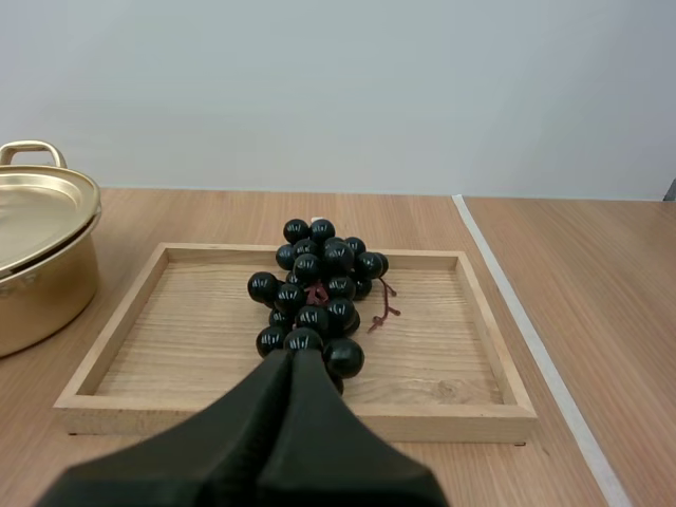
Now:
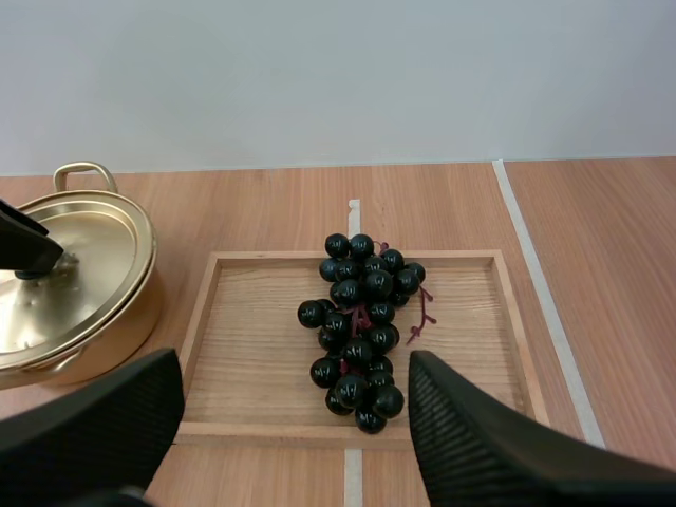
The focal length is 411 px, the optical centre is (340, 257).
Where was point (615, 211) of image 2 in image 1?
[570, 236]
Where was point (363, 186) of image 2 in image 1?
[327, 208]
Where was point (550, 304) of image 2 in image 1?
[518, 306]
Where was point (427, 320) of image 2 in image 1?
[390, 312]
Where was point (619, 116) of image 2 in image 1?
[563, 156]
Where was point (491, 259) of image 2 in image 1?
[455, 259]
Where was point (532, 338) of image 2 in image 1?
[503, 334]
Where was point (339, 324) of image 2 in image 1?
[293, 294]
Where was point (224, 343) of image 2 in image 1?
[159, 328]
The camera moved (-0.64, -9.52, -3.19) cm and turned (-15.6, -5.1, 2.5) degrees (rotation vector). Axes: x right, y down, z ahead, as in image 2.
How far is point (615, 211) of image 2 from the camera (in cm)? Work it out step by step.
In image 1: (570, 236)
Lens distortion: small
With the camera's turn undone = (570, 236) rotated by (15.6, 5.1, -2.5) degrees = (633, 102)
Parallax in y = 102 - 211 = -109 px
Pixels from centre = 102 - 257 = -155 px
Depth = (focal length * move down - pixels from centre * move ahead) / parallax = (411 * (-9.52) - (-155) * (-3.19)) / (-109) = (-3912.72 - 494.45) / (-109) = -4407.17 / (-109) = 40.4 cm
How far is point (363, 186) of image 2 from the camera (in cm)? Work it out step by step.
In image 1: (327, 208)
Lens distortion: small
With the camera's turn undone = (327, 208) rotated by (15.6, 5.1, -2.5) degrees = (359, 87)
Parallax in y = 87 - 186 = -99 px
Pixels from centre = 87 - 257 = -170 px
Depth = (focal length * move down - pixels from centre * move ahead) / parallax = (411 * (-9.52) - (-170) * (-3.19)) / (-99) = (-3912.72 - 542.3) / (-99) = -4455.02 / (-99) = 45.0 cm
